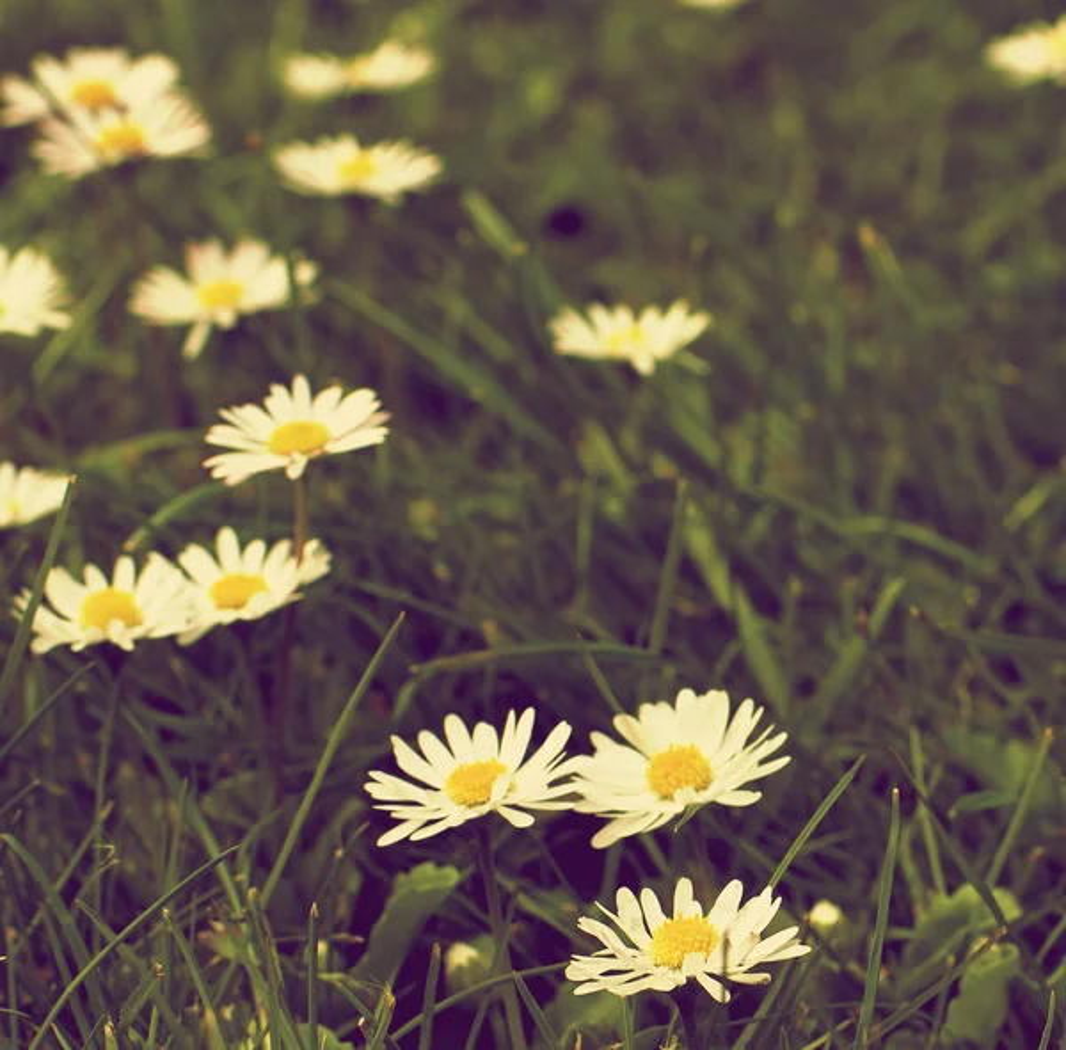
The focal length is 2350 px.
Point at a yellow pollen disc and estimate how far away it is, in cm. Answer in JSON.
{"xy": [683, 940], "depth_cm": 24.1}
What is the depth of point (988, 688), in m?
0.323
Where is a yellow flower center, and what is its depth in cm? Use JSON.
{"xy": [473, 782], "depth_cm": 25.3}
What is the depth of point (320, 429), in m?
0.287
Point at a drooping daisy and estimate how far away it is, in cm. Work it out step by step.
Location: (683, 944)
Edge pixels: (572, 958), (798, 930)
Apparent span = sqrt((798 - 572)**2 + (958 - 930)**2) = 228 px
True span ~ 2.3 cm
Distance from the camera = focal length * true span / apparent span = 2350 * 2.3 / 228 = 23.7 cm
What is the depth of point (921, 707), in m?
0.313
